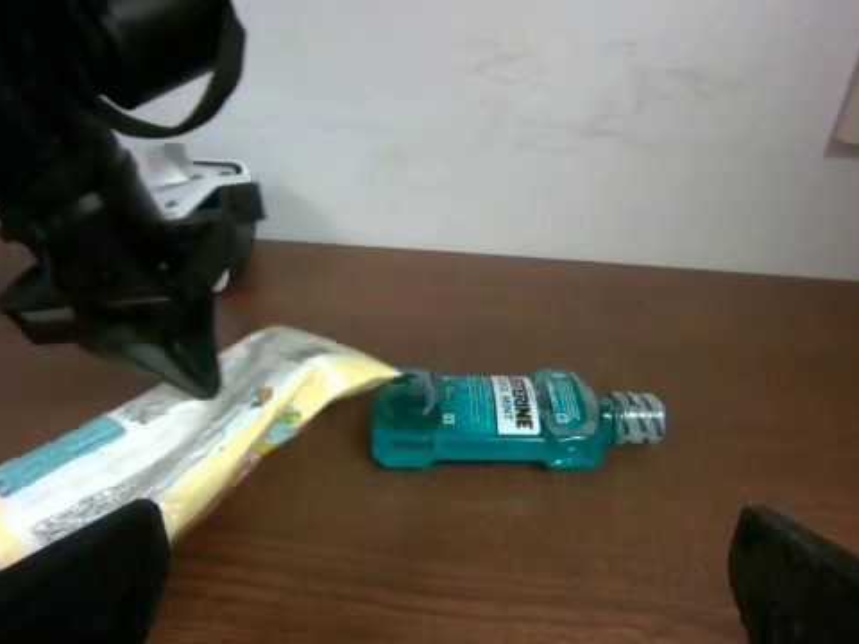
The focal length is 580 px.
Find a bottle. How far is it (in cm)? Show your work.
Position in the image: (535, 419)
Opposite edges: (373, 418), (664, 418)
Apparent size = 664 − 373 = 291 px
True size ≈ 17.5 cm
Distance from the camera = focal length × true size / apparent size = 580 × 17.5 / 291 = 34.9 cm
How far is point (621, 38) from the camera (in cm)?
51.9
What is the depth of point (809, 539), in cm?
7.8
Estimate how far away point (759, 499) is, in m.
0.332
